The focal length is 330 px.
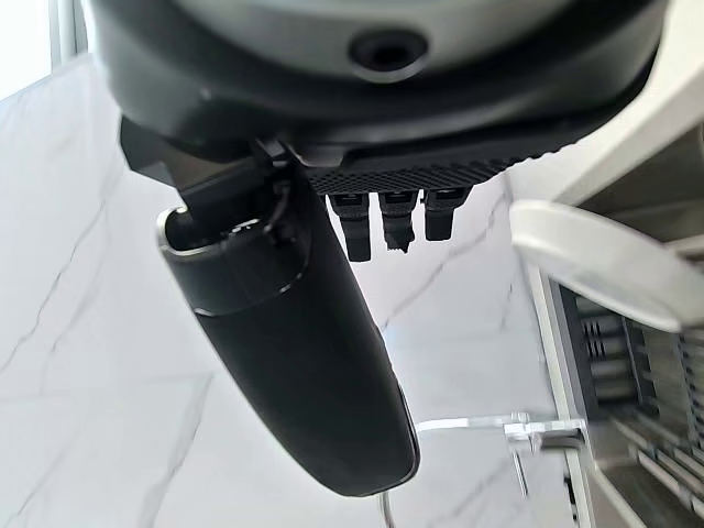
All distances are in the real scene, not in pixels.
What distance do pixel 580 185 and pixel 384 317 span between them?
1.290ft

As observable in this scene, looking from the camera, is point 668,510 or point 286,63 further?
point 668,510

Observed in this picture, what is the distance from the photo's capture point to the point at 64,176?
809mm

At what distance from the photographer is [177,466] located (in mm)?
692

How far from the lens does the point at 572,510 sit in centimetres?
53.5

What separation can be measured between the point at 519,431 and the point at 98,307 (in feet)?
2.876

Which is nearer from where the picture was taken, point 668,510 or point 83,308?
point 668,510

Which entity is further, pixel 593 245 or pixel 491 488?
pixel 491 488

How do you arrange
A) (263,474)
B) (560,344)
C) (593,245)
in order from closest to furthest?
(593,245) < (560,344) < (263,474)

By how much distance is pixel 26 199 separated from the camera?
0.837m

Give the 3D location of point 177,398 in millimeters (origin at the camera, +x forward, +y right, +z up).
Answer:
(701, -360, -260)

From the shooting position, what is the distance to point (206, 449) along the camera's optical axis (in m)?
0.679

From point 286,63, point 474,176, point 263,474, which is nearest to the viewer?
point 286,63

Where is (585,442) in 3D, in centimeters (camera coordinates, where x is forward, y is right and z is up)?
(42.8, 30.7, -21.7)

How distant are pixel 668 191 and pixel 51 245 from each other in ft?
3.707

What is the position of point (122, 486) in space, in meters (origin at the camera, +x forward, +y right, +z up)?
(0.722, -0.493, -0.461)

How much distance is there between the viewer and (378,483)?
0.267ft

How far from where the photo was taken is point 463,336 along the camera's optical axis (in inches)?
23.45

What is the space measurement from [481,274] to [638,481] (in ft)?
1.099

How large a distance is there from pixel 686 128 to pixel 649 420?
1.144ft

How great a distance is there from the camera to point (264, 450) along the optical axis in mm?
650

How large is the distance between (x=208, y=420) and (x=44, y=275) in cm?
55.8

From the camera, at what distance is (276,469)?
2.107 ft
